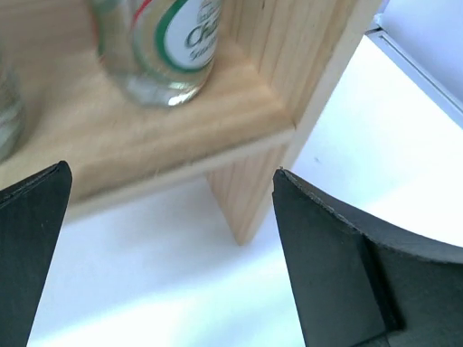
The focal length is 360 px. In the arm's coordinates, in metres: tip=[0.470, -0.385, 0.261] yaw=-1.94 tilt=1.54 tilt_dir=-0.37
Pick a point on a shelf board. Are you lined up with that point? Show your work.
Shelf board: at (125, 148)
Going straight down, the gripper lands at: (168, 304)
Error right in the picture: about -0.025 m
Error up in the picture: about 0.030 m
Picture right, in the arm's axes = (cos(yaw), sin(yaw)) = (cos(-1.94), sin(-1.94)) = (-0.361, -0.933)
Picture up, in the arm's axes = (-sin(yaw), cos(yaw)) = (0.933, -0.361)
Move = error right * picture right + error up * picture up = -0.025 * (-0.361, -0.933) + 0.030 * (0.933, -0.361) = (0.037, 0.012) m
New position = tip + move = (0.470, -0.385) + (0.037, 0.012) = (0.507, -0.373) m
Length of the move = sqrt(0.037^2 + 0.012^2) = 0.039 m
Lined up (within 0.02 m)? 0.039 >= 0.02, so no
